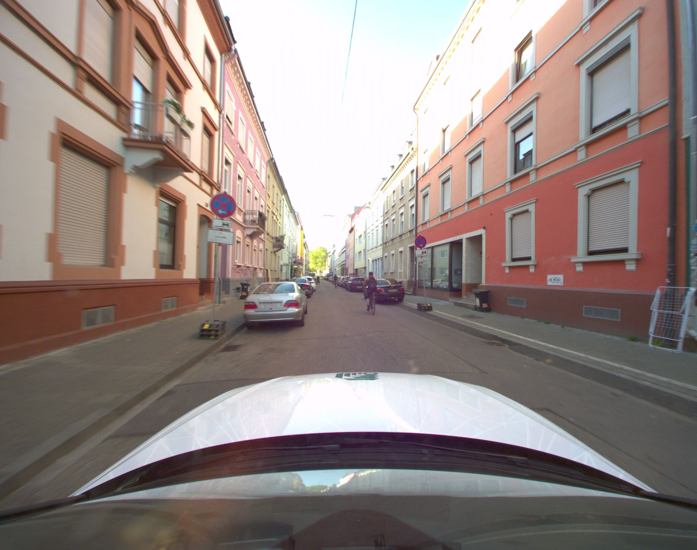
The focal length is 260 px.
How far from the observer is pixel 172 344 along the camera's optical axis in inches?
216

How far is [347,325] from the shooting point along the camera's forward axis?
8.08 m

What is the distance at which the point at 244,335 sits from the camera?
22.7 feet

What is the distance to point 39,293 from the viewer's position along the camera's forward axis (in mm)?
4232

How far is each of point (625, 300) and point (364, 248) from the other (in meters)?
34.6

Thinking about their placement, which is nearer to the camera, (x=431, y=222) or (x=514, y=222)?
(x=514, y=222)

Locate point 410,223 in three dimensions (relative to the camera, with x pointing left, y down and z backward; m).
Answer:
(-4.60, -4.02, -21.11)

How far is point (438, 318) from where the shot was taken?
1002 centimetres

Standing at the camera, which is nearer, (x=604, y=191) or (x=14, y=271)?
(x=14, y=271)

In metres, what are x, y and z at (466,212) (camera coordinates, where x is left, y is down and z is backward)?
(-5.67, -2.99, -13.06)

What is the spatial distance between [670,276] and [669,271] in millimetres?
109

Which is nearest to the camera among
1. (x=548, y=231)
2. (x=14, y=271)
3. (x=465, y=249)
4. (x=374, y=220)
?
(x=14, y=271)

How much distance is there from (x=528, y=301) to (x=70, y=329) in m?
12.1

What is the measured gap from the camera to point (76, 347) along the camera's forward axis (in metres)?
4.81

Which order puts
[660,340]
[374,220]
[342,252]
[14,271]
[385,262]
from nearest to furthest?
1. [14,271]
2. [660,340]
3. [385,262]
4. [374,220]
5. [342,252]

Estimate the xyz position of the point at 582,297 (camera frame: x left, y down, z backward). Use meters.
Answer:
(-6.36, 0.67, -7.25)

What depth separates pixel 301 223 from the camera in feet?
215

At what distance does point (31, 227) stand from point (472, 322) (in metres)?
10.5

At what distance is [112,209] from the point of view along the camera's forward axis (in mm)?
5931

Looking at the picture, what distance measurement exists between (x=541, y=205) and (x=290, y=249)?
40.2 metres

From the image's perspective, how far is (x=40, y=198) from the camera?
4.29m

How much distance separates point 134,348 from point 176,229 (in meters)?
4.96

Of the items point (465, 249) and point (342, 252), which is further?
point (342, 252)
